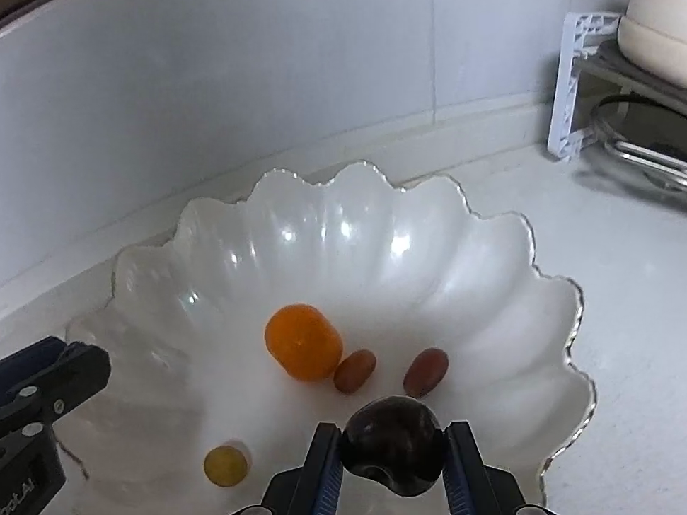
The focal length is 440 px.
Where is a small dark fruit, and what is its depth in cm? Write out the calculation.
Location: (391, 442)
Endpoints: (378, 482), (415, 400)
Size in pixels = √((415 − 378)² + (482 − 400)²) = 90 px
True size ≈ 2.4 cm
Depth = focal length × true size / size in pixels = 440 × 2.4 / 90 = 11.7 cm
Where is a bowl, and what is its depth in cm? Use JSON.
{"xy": [403, 269], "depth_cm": 29.7}
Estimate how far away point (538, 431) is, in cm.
18.4
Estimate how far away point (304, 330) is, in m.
0.231
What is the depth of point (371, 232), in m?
0.300
